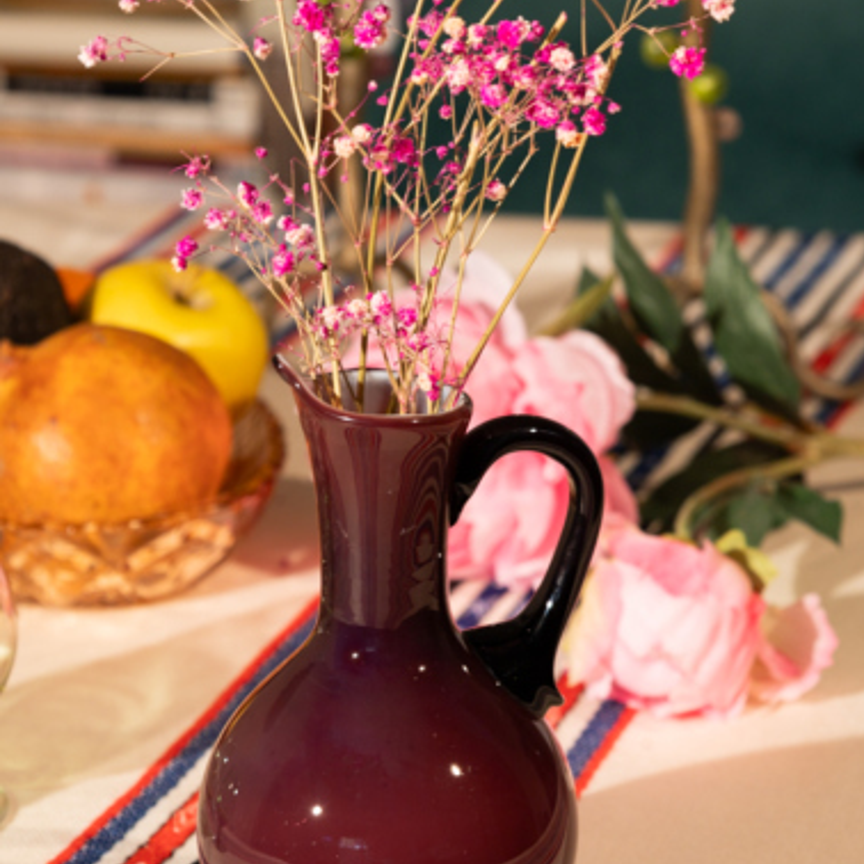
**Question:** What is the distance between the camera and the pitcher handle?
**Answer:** 0.837 m

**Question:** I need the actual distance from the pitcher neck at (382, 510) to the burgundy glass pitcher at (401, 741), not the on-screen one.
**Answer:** 0.068 m

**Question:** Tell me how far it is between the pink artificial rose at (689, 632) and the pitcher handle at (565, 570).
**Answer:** 0.149 m

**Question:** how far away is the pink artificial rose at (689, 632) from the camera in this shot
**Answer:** 0.975 m

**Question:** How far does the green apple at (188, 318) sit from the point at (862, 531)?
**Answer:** 0.314 m

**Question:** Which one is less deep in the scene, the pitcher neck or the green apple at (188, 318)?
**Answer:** The pitcher neck

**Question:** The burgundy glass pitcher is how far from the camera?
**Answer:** 0.788 m

